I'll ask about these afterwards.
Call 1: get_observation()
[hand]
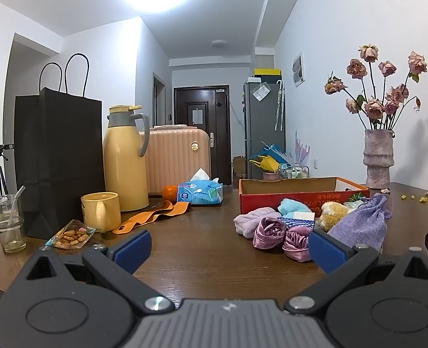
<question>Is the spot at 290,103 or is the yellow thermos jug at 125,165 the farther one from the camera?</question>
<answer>The spot at 290,103.</answer>
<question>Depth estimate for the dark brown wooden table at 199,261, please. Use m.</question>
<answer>~0.38 metres.</answer>
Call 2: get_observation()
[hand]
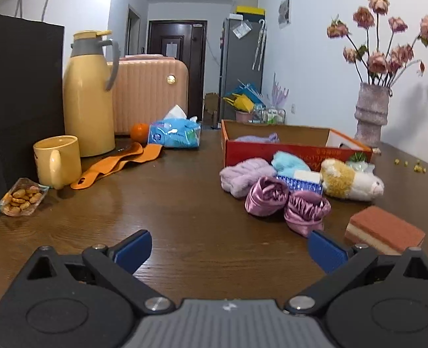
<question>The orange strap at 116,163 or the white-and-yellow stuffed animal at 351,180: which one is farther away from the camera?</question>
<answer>The orange strap.</answer>
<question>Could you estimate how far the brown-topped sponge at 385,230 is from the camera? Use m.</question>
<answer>~0.24 metres.</answer>
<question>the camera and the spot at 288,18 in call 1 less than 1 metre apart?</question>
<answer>No.</answer>
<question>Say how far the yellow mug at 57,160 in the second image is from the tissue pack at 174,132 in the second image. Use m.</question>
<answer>~0.32 metres.</answer>
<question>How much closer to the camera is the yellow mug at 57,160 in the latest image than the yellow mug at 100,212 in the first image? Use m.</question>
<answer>0.12 metres.</answer>
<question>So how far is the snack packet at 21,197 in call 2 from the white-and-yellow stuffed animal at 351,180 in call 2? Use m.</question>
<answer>~0.55 metres.</answer>
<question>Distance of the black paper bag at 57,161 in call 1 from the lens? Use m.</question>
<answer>~0.45 metres.</answer>
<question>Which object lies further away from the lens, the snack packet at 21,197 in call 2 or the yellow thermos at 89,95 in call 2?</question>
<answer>The yellow thermos.</answer>
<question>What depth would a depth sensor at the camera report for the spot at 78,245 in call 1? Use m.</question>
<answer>~0.42 metres.</answer>
